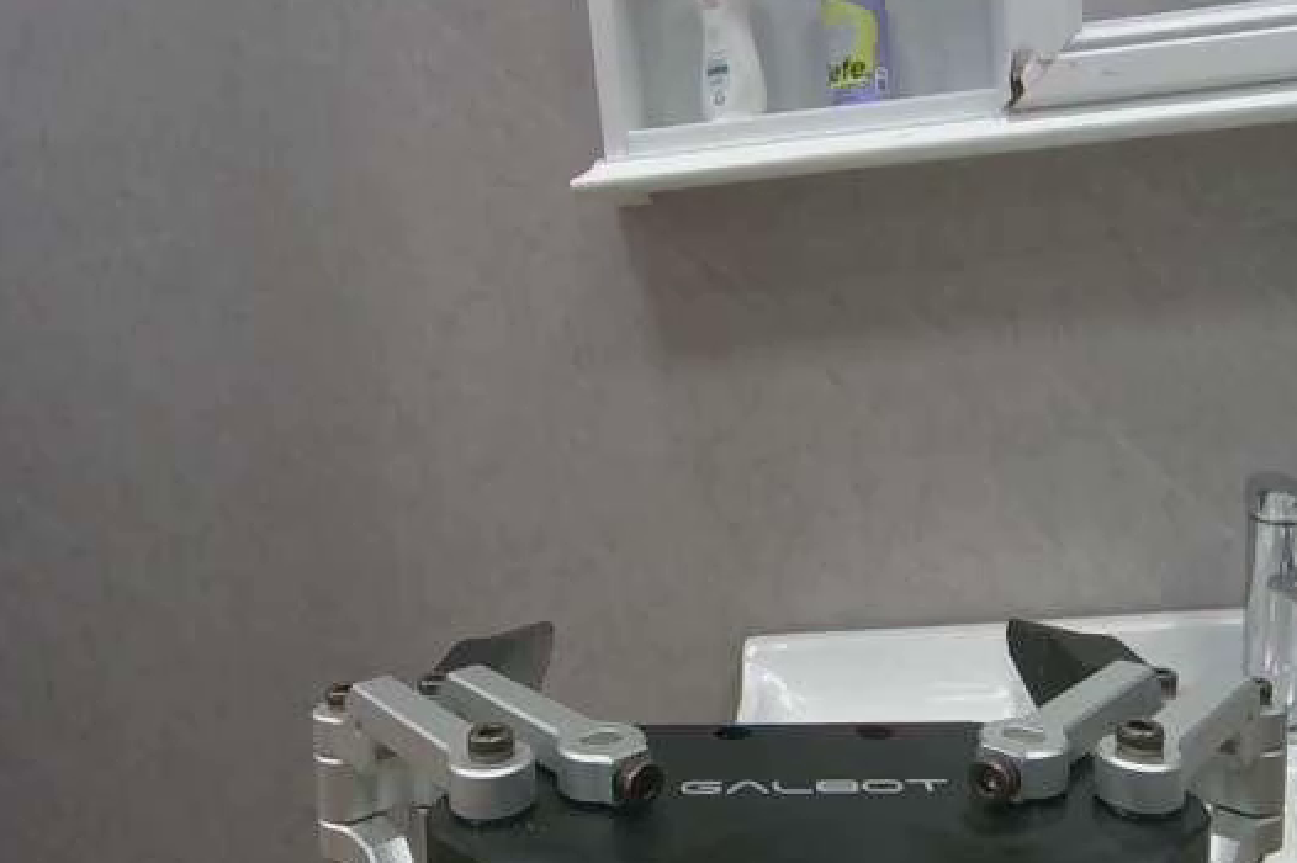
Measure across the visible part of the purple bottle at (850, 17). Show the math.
Real size ≈ 4.4 cm
Opposite edges: (821, 21), (885, 14)
Size in the image = √((885 - 821)² + (21 - 14)²) = 64 px
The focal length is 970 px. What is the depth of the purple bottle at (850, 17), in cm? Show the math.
Depth = focal length × real size / size in the image = 970 × 4.4 / 64 = 66.7 cm
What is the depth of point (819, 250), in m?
0.763
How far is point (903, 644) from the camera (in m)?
0.784
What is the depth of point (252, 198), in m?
0.818
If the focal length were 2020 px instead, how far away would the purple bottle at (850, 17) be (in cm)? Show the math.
Depth = focal length × real size / size in the image = 2020 × 4.4 / 64 = 138.9 cm
